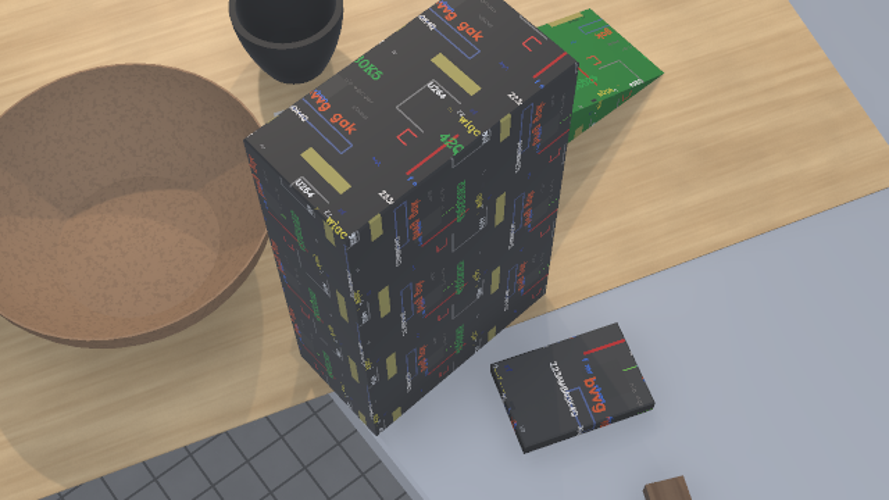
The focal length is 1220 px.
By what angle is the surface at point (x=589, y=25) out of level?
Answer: 21°
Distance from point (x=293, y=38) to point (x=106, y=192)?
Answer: 14cm
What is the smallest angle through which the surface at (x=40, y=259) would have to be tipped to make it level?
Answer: 38°
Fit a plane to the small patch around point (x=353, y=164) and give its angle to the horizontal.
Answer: 0°
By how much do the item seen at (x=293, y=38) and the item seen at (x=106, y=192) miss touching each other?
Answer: 3cm
